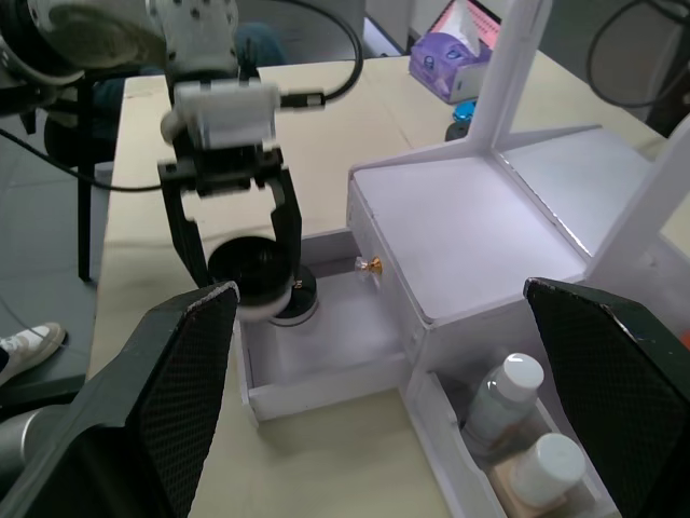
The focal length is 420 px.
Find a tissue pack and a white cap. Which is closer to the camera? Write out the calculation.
Tissue pack: pixel (444, 65), depth ≈ 65.3 cm
White cap: pixel (550, 468), depth ≈ 20.0 cm
Compare the depths: 20.0 < 65.3
Closer to the camera: white cap
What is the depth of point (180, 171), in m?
0.25
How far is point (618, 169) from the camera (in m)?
0.35
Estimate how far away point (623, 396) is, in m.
0.07
